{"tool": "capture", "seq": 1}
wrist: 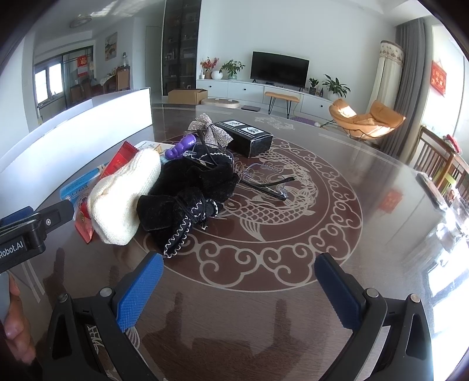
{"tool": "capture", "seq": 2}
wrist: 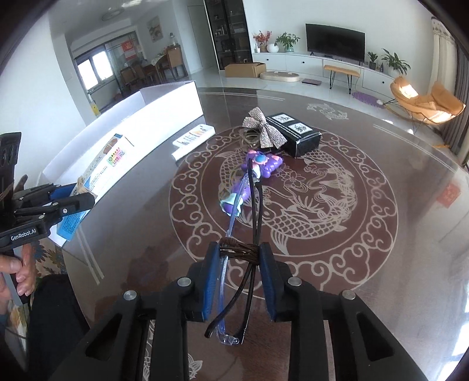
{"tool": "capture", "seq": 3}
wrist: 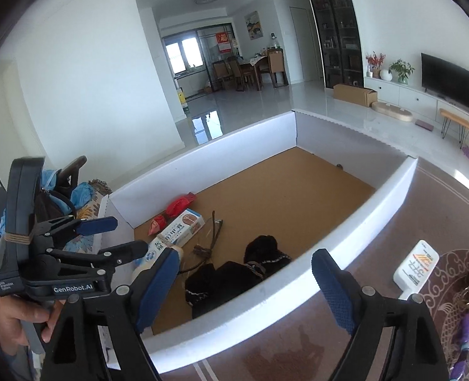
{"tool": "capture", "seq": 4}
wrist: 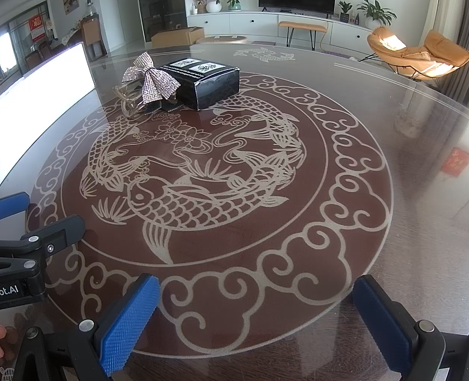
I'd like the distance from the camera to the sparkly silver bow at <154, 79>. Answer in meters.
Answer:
Close to 0.20 m.
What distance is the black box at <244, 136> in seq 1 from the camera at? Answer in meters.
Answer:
Its depth is about 0.28 m.
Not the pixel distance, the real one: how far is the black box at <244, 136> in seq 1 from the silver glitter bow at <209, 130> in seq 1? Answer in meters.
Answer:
My estimate is 0.06 m.
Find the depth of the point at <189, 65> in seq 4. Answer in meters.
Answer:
Around 0.24 m.
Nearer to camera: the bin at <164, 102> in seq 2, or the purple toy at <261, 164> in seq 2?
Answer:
The purple toy is in front.
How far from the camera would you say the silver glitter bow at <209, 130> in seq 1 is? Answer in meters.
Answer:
That's 0.25 m.
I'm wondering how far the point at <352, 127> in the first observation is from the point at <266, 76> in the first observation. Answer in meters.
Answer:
About 1.68 m.
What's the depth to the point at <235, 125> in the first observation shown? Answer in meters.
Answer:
Close to 0.31 m.
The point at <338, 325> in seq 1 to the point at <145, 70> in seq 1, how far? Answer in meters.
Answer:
Roughly 5.13 m.
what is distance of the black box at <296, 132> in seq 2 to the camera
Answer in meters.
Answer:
Maybe 0.26 m.
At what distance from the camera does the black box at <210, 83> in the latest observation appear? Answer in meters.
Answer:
Its depth is about 0.21 m.
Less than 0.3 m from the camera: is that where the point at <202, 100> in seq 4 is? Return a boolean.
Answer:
true
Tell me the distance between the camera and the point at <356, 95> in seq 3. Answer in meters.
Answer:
The depth is 2.02 m.
